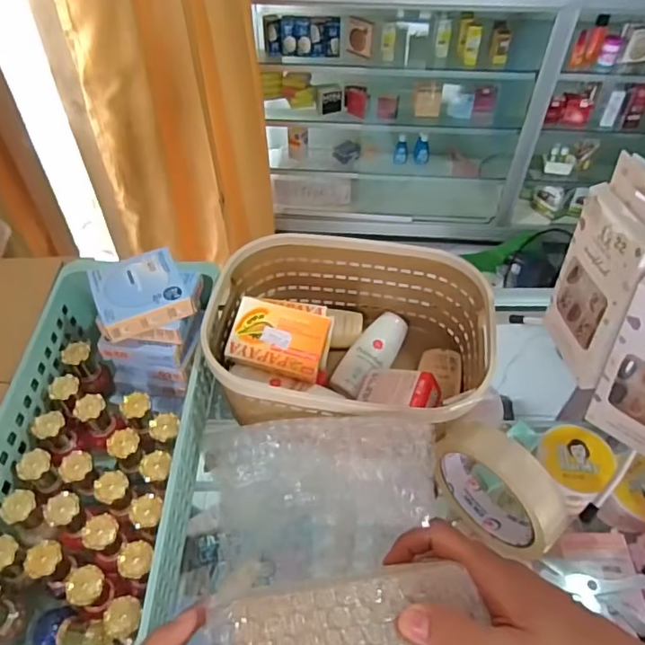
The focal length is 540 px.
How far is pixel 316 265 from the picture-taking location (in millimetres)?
490

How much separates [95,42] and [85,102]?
0.327ft

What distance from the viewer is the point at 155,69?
1.000 metres

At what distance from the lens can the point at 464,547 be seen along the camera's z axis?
32.6 centimetres

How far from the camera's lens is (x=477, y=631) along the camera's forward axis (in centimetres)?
27.9

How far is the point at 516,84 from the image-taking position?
5.339 feet

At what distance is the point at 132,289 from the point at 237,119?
1027 mm

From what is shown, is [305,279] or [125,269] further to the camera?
[305,279]

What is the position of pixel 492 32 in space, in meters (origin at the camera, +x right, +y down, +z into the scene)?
(0.496, -0.844, 1.575)

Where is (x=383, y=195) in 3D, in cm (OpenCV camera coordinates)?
(22.6, -47.4, 201.6)

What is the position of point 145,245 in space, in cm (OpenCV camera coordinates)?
(-37.9, -16.5, 116.0)

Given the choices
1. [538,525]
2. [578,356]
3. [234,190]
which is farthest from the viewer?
[234,190]

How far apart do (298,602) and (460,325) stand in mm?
277

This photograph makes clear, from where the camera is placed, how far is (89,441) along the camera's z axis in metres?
0.429

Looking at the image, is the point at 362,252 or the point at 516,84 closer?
the point at 362,252

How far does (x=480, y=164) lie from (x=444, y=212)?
30.6 centimetres

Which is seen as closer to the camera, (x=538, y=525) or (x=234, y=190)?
(x=538, y=525)

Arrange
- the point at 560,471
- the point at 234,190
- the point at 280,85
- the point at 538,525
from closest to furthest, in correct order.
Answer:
the point at 538,525, the point at 560,471, the point at 234,190, the point at 280,85

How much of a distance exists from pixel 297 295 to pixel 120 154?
664 millimetres

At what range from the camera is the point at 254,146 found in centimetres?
145.0

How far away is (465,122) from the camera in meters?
1.777

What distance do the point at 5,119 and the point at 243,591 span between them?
0.634 m

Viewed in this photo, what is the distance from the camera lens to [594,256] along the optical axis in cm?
34.5
